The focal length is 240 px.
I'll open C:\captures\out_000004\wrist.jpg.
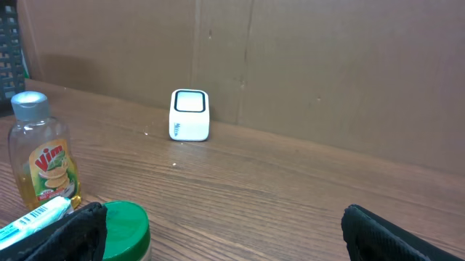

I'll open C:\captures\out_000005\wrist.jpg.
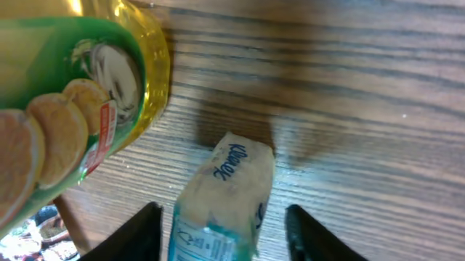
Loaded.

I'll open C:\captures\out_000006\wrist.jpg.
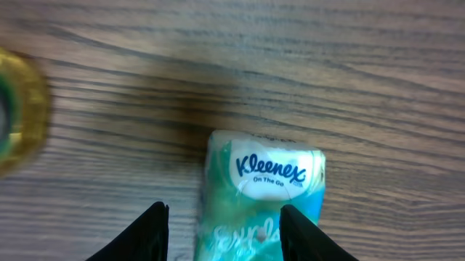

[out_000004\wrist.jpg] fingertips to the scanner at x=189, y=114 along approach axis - 42.2 centimeters
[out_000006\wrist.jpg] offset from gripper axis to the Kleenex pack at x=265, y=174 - right: 1.5 centimeters, then up: 1.1 centimeters
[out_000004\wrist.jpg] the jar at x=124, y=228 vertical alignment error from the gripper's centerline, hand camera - down: 9.2 centimeters
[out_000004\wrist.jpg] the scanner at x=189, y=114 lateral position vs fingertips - left: 9.3 centimeters
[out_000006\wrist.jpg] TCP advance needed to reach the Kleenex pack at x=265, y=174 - 1.3 centimeters
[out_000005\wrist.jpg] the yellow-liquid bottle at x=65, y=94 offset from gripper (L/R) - left: 3.8 centimeters
